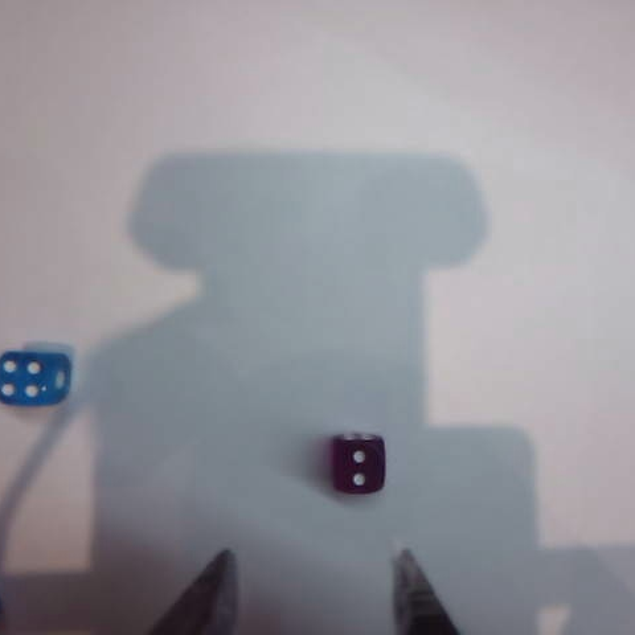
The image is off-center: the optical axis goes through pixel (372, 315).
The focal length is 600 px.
Q1. Relative to the gripper's fingertips, what are the x, y and z of the die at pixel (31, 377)? Camera axes x right, y forward, z up; units centimetres.
A1. (-6.3, 3.1, 2.4)

Q2. how far away is the purple dice from the gripper's fingertips in x, y and z? use centimetres and camera axes x right, y forward, z up, measuring from the fingertips.
A2. (0.6, 3.6, 0.7)

